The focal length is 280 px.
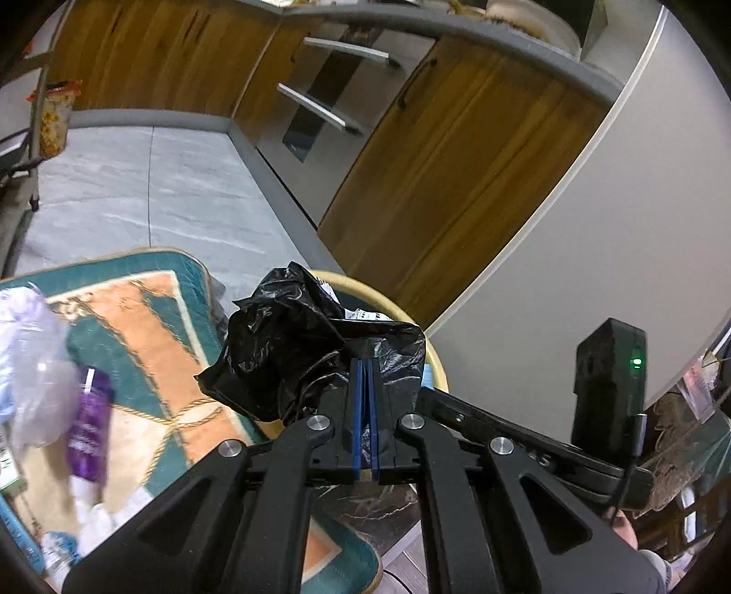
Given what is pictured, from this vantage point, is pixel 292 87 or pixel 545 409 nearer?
pixel 545 409

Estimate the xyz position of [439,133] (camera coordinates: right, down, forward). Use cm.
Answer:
(15.3, -33.0, 47.4)

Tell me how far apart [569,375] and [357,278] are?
1.660 ft

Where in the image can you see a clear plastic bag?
[32,357]

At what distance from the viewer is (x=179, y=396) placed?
19.2 cm

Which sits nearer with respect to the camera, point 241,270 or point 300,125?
point 241,270

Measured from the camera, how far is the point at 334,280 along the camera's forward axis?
0.371 m

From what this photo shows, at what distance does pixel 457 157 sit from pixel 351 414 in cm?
51.5

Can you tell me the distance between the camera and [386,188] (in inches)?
22.91

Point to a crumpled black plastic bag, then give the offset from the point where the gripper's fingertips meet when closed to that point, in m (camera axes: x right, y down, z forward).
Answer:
[293,338], offset (-0.039, -0.012, 0.026)

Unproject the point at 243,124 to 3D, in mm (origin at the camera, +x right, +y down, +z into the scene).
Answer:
(-576, -848, 1083)

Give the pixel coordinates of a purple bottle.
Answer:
(89, 425)

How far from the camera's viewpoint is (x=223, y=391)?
159 millimetres

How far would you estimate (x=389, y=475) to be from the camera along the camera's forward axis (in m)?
0.066

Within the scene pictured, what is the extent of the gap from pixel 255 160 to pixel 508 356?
113.4cm

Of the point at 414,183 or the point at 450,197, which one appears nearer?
the point at 450,197

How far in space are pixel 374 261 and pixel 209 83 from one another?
1319 millimetres

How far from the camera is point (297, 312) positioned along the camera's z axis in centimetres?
15.6

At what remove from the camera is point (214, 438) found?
7.29 inches

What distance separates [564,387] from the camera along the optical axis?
11.27 inches

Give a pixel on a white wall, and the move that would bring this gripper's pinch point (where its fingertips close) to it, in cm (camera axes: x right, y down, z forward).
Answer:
(594,229), offset (27.8, -11.9, 11.2)
